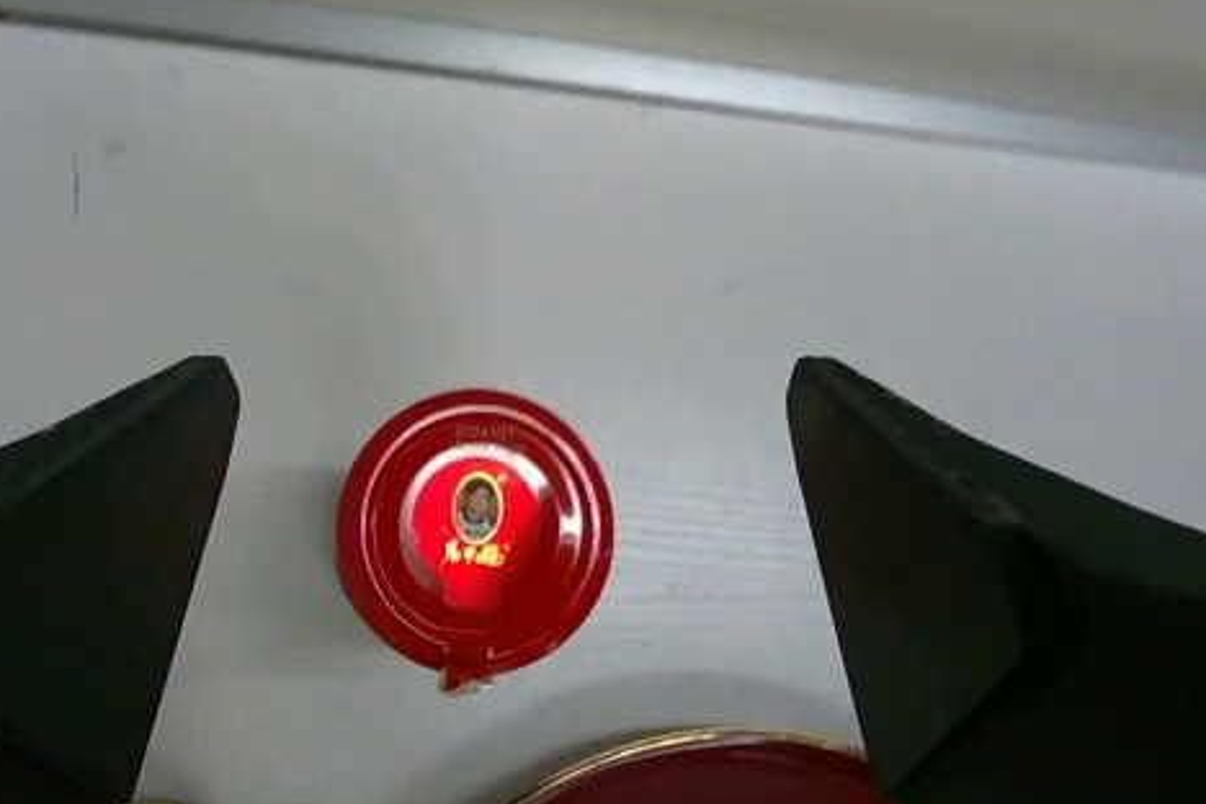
> I'm wondering whether the red-capped jar at (x=475, y=501) is less wide than 0.03 meters. Yes or no?
no
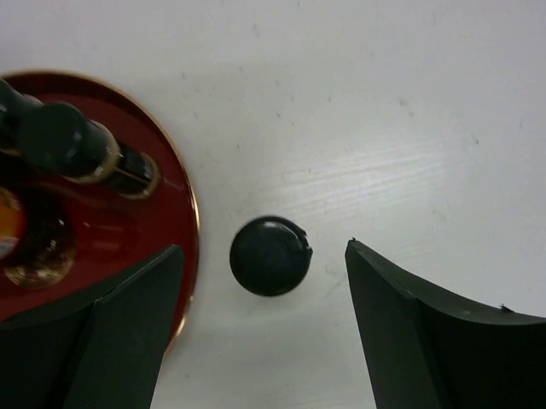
> I'm wondering whether the slim black-capped bottle at (x=69, y=145) is less wide than 0.02 meters. Yes or no?
no
